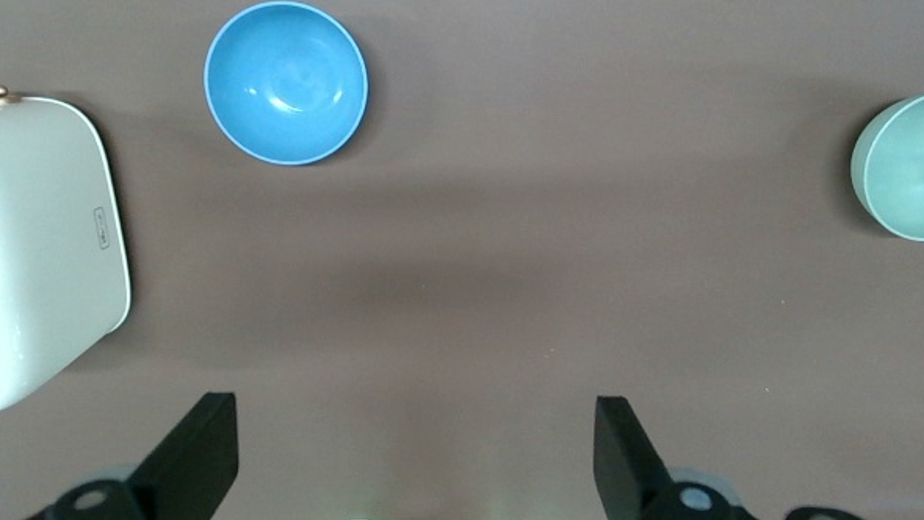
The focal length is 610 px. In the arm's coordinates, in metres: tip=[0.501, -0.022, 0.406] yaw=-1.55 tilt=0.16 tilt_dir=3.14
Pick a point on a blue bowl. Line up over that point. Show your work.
Blue bowl: pixel (287, 82)
Spot straight below the gripper: (447, 135)
Error right in the picture ≈ -0.143 m
Error up in the picture ≈ 0.052 m
Picture right, in the arm's axes = (cos(yaw), sin(yaw)) = (cos(-1.55), sin(-1.55)) = (0.021, -1.000)
Picture up, in the arm's axes = (-sin(yaw), cos(yaw)) = (1.000, 0.021)
Move = error right × picture right + error up × picture up = -0.143 × (0.021, -1.000) + 0.052 × (1.000, 0.021) = (0.049, 0.144) m
Target = tip + move = (0.501, -0.022) + (0.049, 0.144) = (0.550, 0.122) m
Length of the move = √(0.049² + 0.144²) = 0.152 m
Lined up already (within 0.02 m)? 0.152 ≥ 0.02, so no
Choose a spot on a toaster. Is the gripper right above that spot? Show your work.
Toaster: pixel (39, 267)
Spot straight below the gripper: (447, 135)
Error right in the picture ≈ -0.307 m
Error up in the picture ≈ -0.071 m
Picture right, in the arm's axes = (cos(yaw), sin(yaw)) = (cos(-1.55), sin(-1.55)) = (0.021, -1.000)
Picture up, in the arm's axes = (-sin(yaw), cos(yaw)) = (1.000, 0.021)
Move = error right × picture right + error up × picture up = -0.307 × (0.021, -1.000) + (-0.071) × (1.000, 0.021) = (-0.077, 0.306) m
Target = tip + move = (0.501, -0.022) + (-0.077, 0.306) = (0.424, 0.284) m
Length of the move = √((-0.077)² + 0.306²) = 0.316 m
Lined up (within 0.02 m)? 0.316 ≥ 0.02, so no
